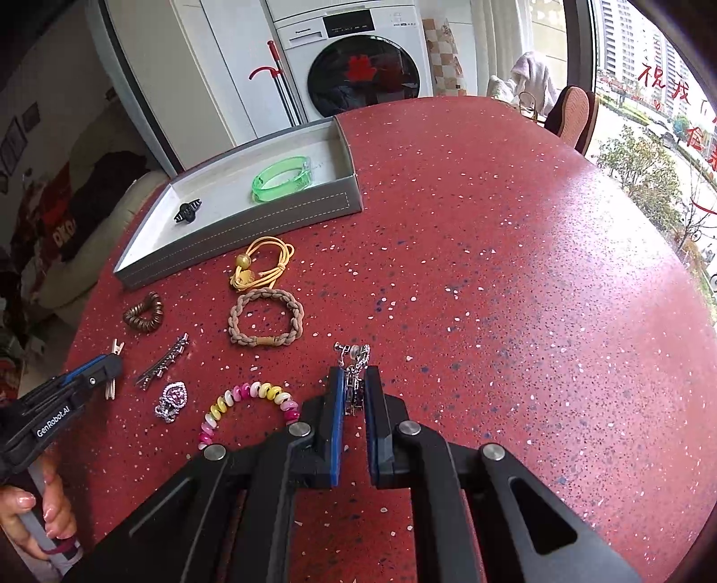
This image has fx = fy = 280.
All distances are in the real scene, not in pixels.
| Euclidean distance the spot at pixel (438, 138) to the spot at pixel (199, 265) | 32 cm |
| distance camera to the spot at pixel (522, 112) | 55 cm |
| farther from camera (the spot at pixel (438, 138) vs the spot at pixel (199, 265)) | The spot at pixel (438, 138) |
